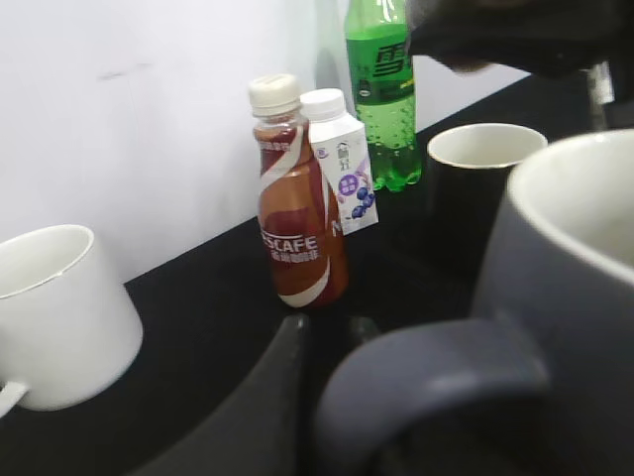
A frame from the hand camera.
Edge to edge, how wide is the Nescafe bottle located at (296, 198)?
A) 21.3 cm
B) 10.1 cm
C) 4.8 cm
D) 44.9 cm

C)

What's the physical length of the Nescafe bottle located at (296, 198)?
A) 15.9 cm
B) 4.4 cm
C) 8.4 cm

A)

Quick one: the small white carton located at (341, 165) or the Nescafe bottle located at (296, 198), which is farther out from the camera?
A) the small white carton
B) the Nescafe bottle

A)

